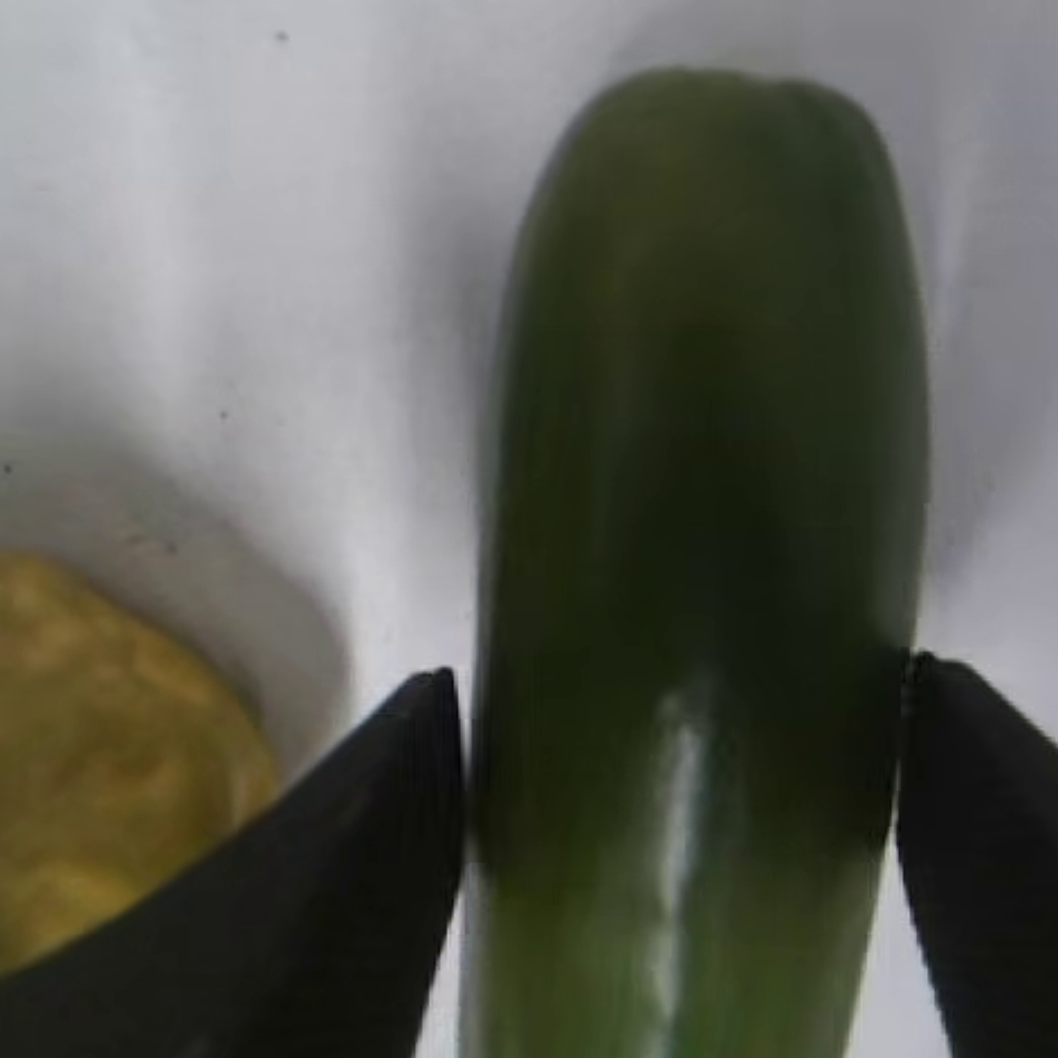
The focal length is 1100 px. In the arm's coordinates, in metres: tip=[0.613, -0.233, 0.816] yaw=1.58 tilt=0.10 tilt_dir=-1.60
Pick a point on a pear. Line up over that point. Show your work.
Pear: pixel (79, 767)
Going straight down, the gripper lands at: (679, 729)
Error right in the image ≈ -0.057 m
Error up in the image ≈ 0.005 m (measured parallel to the ground, though from here the point appears below the landing spot)
Image right, in the arm's axes = (cos(yaw), sin(yaw)) = (cos(1.58), sin(1.58)) = (-0.009, 1.000)
Image up, in the arm's axes = (-sin(yaw), cos(yaw)) = (-1.000, -0.009)
Move = error right · image right + error up · image up = -0.057 · (-0.009, 1.000) + 0.005 · (-1.000, -0.009) = (-0.004, -0.057) m
New position = tip + move = (0.613, -0.233) + (-0.004, -0.057) = (0.609, -0.290) m
Distance to move = √((-0.004)² + (-0.057)²) = 0.057 m
Lined up before moving (within 0.02 m)? 0.057 ≥ 0.02, so no
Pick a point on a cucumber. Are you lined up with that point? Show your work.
Cucumber: pixel (697, 562)
Going straight down, the gripper lands at: (679, 729)
Error right in the image ≈ 0.002 m
Error up in the image ≈ 0.028 m
Image right, in the arm's axes = (cos(yaw), sin(yaw)) = (cos(1.58), sin(1.58)) = (-0.009, 1.000)
Image up, in the arm's axes = (-sin(yaw), cos(yaw)) = (-1.000, -0.009)
Move = error right · image right + error up · image up = 0.002 · (-0.009, 1.000) + 0.028 · (-1.000, -0.009) = (-0.028, 0.002) m
New position = tip + move = (0.613, -0.233) + (-0.028, 0.002) = (0.585, -0.231) m
Distance to move = √((-0.028)² + 0.002²) = 0.028 m
Lined up (within 0.02 m)? 0.028 ≥ 0.02, so no
